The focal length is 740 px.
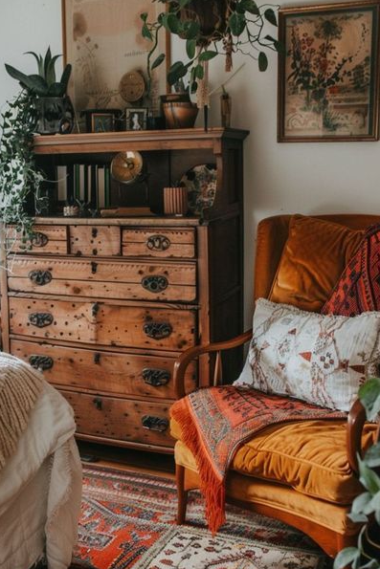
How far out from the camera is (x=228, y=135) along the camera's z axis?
3.19 meters

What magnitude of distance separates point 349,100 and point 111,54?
120 centimetres

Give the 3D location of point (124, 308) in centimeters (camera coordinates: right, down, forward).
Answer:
(-29, 11, 329)

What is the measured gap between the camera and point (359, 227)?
10.4 feet

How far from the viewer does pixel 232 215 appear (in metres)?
3.39

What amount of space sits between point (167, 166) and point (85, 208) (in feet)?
1.48

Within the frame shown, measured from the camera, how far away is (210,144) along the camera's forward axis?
3.14 meters

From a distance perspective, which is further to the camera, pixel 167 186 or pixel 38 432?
pixel 167 186

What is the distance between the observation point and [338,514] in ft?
7.52

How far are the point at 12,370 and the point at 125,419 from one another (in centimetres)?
121

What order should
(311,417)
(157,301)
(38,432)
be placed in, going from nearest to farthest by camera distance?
(38,432), (311,417), (157,301)

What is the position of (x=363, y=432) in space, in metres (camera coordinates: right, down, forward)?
(0.58, 0.49, 2.47)

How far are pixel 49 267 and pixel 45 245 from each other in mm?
104

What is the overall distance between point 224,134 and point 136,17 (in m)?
0.87

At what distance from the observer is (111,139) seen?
3309 mm

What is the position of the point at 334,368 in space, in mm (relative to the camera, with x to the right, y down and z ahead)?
(516, 301, 2641)

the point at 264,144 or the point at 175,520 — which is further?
the point at 264,144

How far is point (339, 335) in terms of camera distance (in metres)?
2.69

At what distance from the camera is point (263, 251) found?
3224mm

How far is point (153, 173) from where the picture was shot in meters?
3.62

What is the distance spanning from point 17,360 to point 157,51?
6.14 feet

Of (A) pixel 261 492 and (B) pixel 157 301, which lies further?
(B) pixel 157 301

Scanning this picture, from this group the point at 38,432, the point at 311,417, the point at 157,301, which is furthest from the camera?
the point at 157,301
